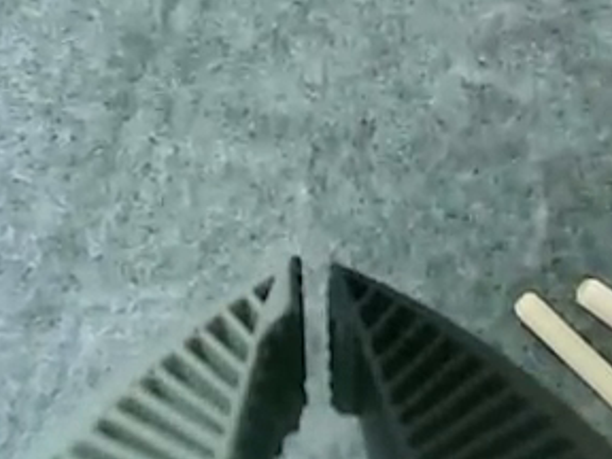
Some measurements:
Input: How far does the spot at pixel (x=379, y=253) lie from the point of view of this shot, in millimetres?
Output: about 187 mm
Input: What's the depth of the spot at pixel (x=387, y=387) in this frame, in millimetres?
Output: about 104 mm
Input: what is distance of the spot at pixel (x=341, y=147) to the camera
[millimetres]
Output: about 187 mm
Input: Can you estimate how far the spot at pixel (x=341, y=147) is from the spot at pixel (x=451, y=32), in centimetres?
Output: about 3.2 cm
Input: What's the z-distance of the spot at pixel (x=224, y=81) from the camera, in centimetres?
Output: about 18.7 cm
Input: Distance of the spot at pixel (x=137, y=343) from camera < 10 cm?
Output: no
